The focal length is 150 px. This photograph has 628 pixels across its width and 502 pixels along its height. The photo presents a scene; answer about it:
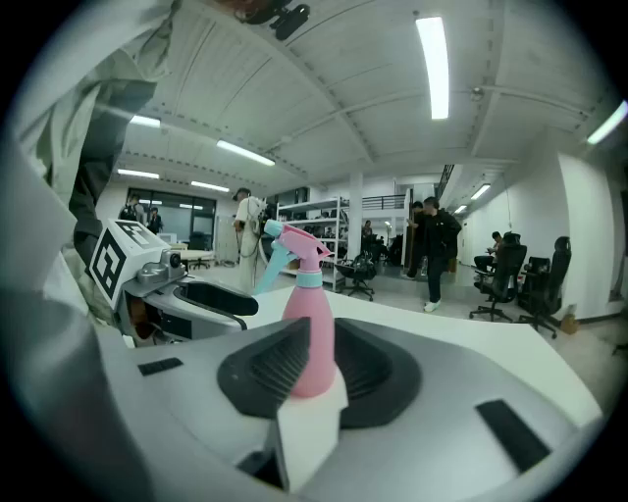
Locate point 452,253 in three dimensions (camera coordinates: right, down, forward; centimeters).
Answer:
(176.6, 8.5, 153.5)

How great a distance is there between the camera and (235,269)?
3.56 m

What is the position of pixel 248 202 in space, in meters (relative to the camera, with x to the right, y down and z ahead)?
(-0.780, -0.508, 1.567)

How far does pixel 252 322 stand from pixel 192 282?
30.6 centimetres

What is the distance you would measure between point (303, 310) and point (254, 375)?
0.280 ft

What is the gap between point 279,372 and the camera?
5.5 cm

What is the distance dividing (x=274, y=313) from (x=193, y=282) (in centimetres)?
36.6

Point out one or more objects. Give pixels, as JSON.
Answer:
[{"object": "bottle", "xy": [319, 332]}]

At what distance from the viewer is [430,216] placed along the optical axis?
1758 mm

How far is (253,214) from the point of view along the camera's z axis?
5.142 feet

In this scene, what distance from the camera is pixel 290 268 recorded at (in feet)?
11.54

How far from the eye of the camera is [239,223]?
1.56 metres

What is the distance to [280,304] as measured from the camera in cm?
52.9

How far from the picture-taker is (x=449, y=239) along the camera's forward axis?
5.053ft
